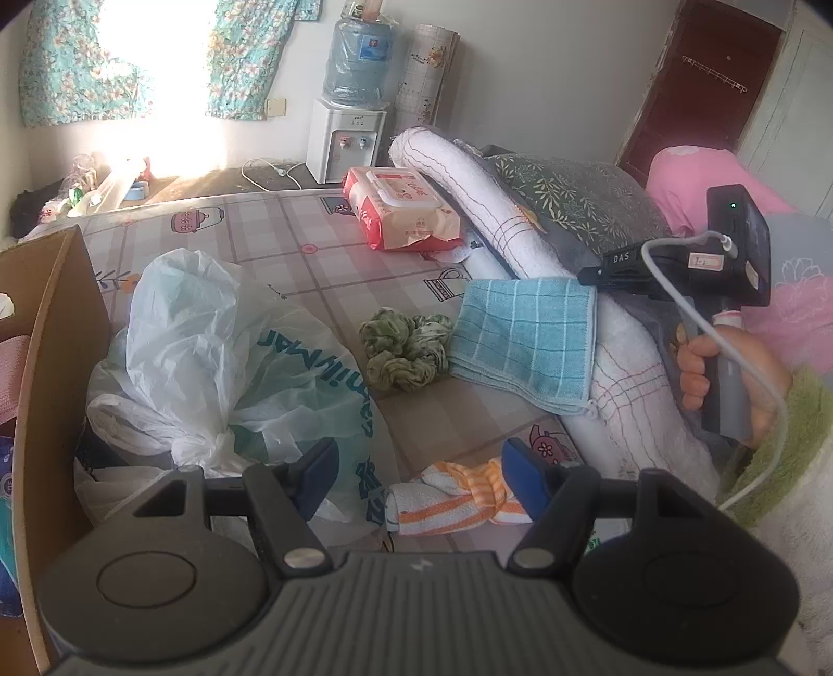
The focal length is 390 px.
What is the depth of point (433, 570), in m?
0.057
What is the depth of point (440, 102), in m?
1.602
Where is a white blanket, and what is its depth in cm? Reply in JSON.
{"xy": [649, 432], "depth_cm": 29.3}
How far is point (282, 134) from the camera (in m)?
1.500
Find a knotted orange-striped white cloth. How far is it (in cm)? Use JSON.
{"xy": [449, 498], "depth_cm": 23.5}
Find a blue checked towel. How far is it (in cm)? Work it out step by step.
Location: (525, 336)
Edge pixels: (450, 344), (594, 346)
Size in the image = √((594 - 450)² + (346 - 344)²) = 144 px
True size ≈ 13.7 cm
Depth = focal length × true size / size in the image = 390 × 13.7 / 144 = 37.1 cm
